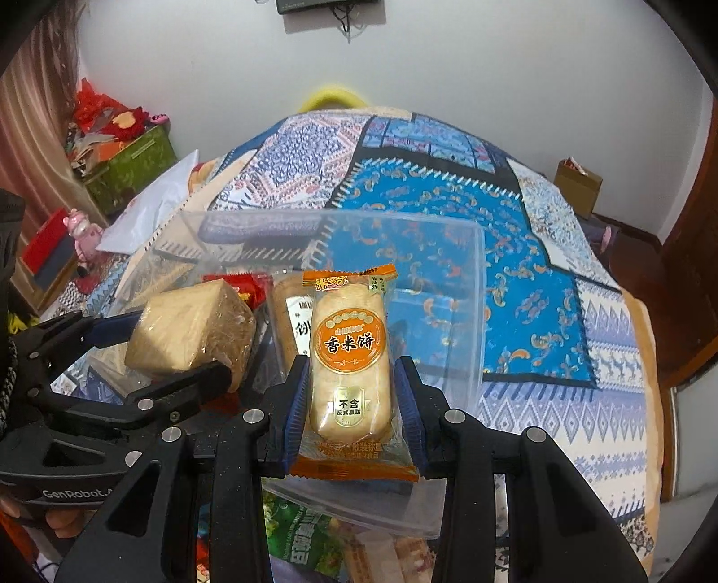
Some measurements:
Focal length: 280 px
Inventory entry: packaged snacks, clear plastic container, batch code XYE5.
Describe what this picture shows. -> Black gripper jaws hold a wrapped snack over a clear plastic container with other packaged food, in front of a patterned patchwork cloth in a room.
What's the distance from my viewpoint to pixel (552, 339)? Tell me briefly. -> Maybe 17.2 cm.
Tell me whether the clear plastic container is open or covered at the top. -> Open
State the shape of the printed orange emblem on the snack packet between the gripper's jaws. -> Round
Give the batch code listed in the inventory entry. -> The batch code is XYE5.
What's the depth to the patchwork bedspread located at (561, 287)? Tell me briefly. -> About 20.0 cm from the camera.
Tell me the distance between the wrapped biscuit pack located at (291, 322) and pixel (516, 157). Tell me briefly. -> 133.0 cm or so.
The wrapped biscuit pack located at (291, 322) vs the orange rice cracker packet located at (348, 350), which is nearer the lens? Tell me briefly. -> The orange rice cracker packet, I think.
